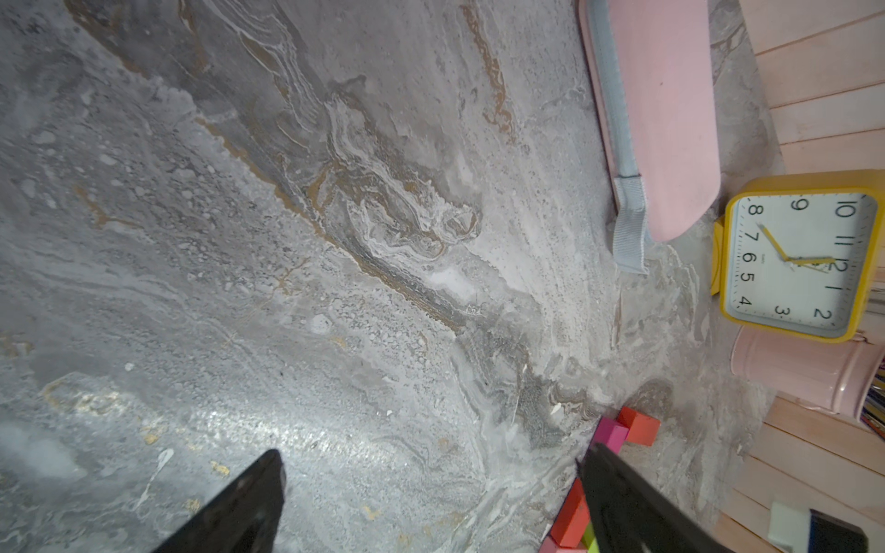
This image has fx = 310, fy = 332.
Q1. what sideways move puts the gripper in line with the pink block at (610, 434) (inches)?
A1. Right: 6.6 inches

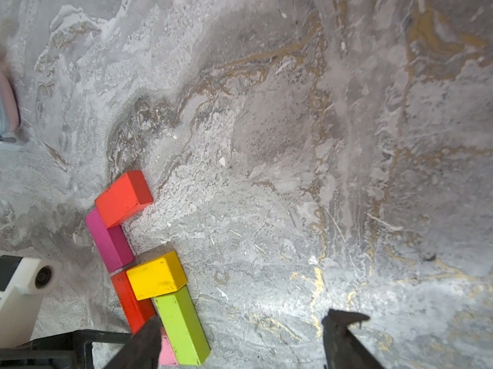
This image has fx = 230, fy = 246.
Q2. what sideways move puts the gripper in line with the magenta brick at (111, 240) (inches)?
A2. Left: 5.2 inches

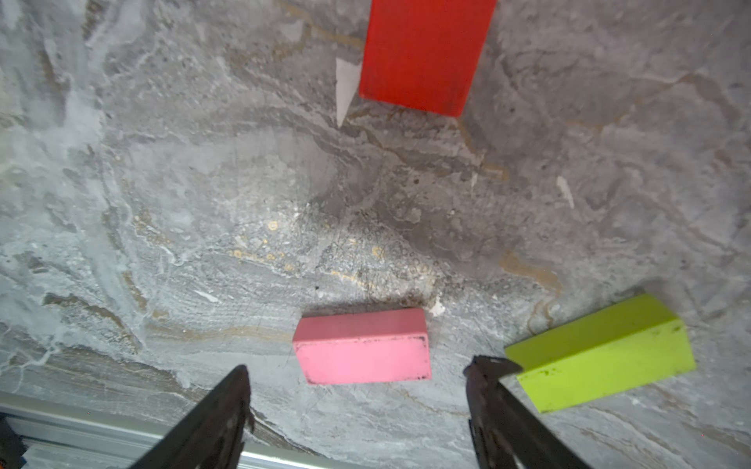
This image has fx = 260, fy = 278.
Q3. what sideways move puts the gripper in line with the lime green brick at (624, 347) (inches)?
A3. Right: 4.0 inches

